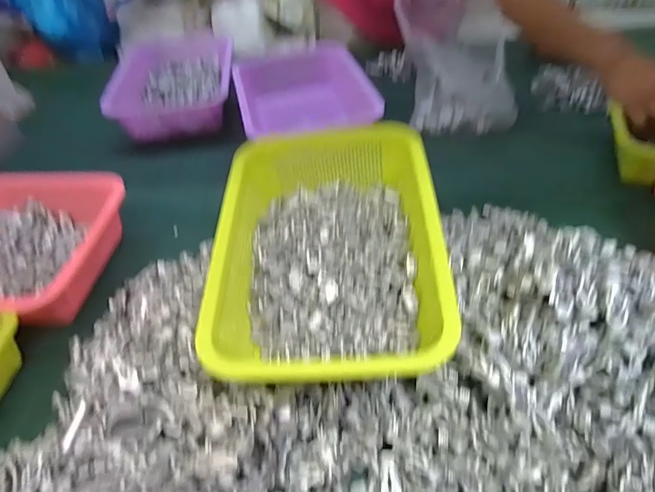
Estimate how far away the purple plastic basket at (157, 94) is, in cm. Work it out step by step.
Edges: (103, 89), (229, 89)
True span ≈ 25.6 cm
Apparent span = 229 − 103 = 126 px
Focal length ≈ 410 px
Depth = focal length × true span / apparent span = 410 × 25.6 / 126 = 83.3 cm
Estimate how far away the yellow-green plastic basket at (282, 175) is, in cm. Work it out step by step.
Edges: (197, 318), (461, 318)
True span ≈ 24.6 cm
Apparent span = 461 − 197 = 264 px
Depth = focal length × true span / apparent span = 410 × 24.6 / 264 = 38.2 cm
